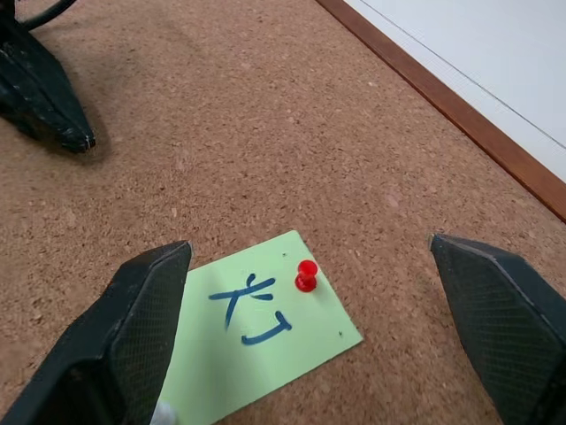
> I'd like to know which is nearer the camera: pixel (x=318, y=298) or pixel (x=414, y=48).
pixel (x=318, y=298)
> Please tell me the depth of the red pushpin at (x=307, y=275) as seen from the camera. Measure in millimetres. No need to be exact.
119
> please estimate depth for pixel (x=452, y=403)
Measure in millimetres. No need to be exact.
108
